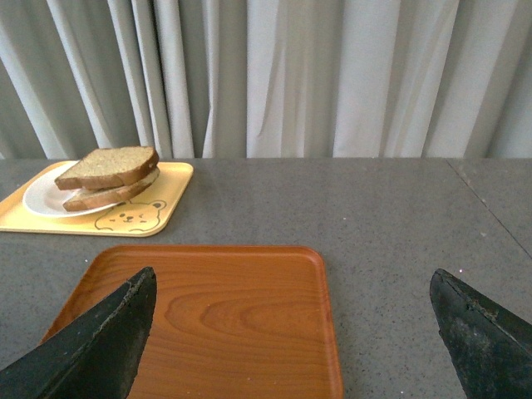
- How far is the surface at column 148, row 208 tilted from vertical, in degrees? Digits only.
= 90
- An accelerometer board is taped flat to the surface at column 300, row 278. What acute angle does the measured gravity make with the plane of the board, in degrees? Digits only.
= 89
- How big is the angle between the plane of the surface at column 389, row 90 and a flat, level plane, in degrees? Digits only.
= 88
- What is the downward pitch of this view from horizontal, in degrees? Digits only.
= 33
